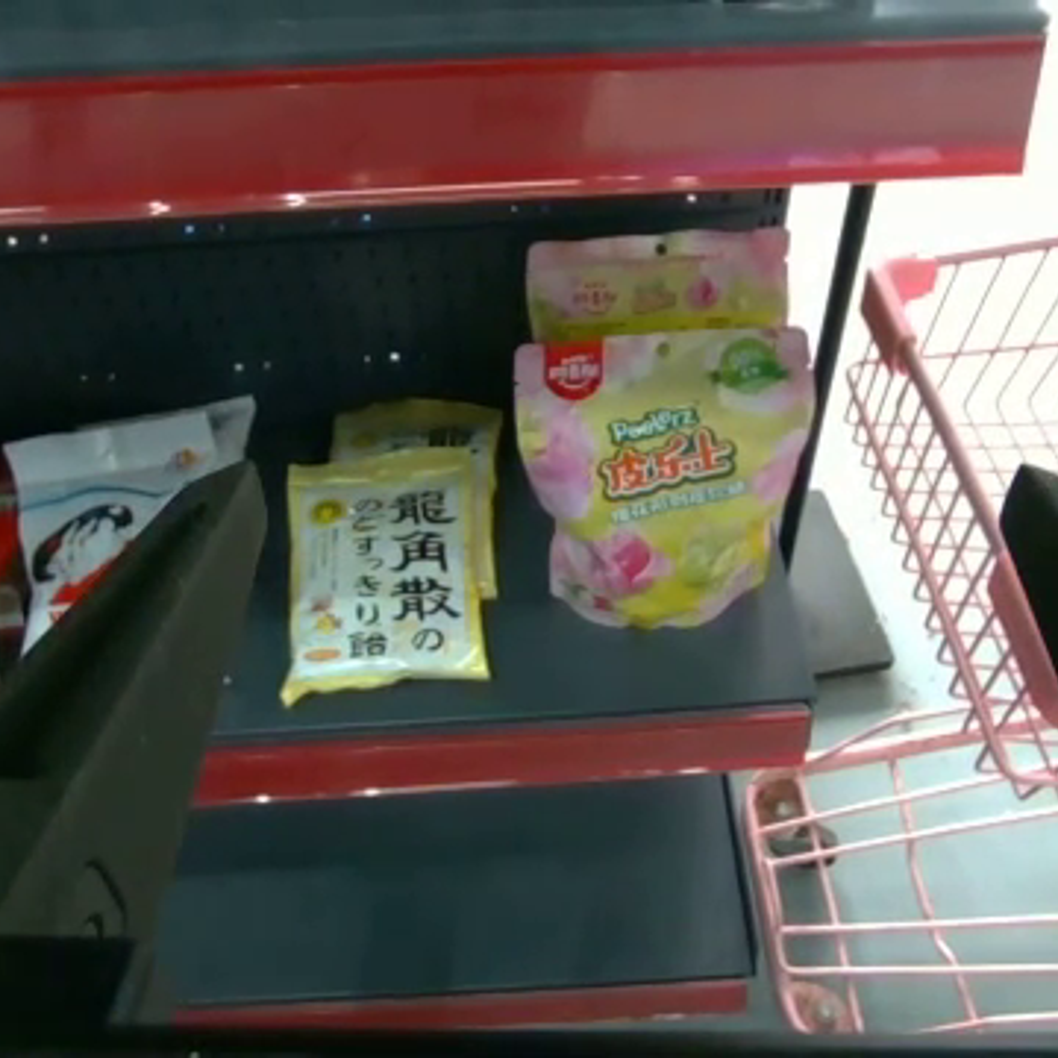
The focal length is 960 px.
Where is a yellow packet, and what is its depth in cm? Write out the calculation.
Pixel: (386, 598)
Endpoints: (292, 581), (468, 568)
Apparent span = sqrt((468 - 292)**2 + (581 - 568)**2) = 176 px
True span ~ 11.7 cm
Distance = focal length * true span / apparent span = 960 * 11.7 / 176 = 63.8 cm
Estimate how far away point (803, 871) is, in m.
1.053
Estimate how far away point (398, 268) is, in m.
0.695
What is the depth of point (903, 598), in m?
1.262
